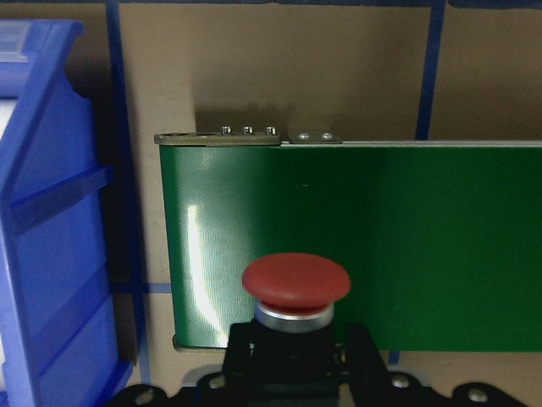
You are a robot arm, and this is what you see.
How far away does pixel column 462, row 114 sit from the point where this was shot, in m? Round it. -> About 0.31 m
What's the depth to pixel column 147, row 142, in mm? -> About 318 mm
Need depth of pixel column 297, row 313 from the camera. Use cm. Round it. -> About 13 cm
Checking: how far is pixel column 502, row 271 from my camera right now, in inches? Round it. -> About 11 in
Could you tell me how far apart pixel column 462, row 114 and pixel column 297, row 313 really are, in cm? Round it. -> About 25 cm
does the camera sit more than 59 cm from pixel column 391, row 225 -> No
